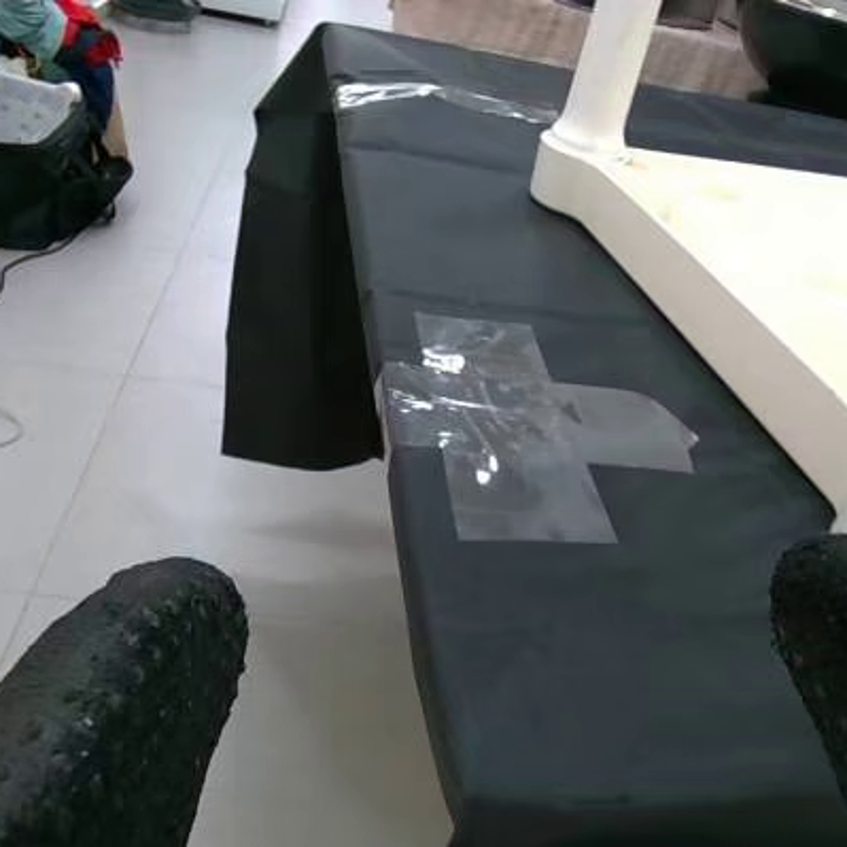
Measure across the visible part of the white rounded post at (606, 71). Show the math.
Physical span ≈ 3.2 cm
Endpoints: (579, 65), (637, 79)
Apparent span = √((637 − 579)² + (79 − 65)²) = 60 px
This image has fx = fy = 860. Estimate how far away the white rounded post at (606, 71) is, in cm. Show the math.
Depth = focal length × physical span / apparent span = 860 × 3.2 / 60 = 45.9 cm
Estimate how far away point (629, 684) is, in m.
0.235
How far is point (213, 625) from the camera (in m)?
0.093
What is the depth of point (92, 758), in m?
0.066
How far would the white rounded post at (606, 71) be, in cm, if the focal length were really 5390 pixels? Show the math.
Depth = focal length × physical span / apparent span = 5390 × 3.2 / 60 = 287.5 cm
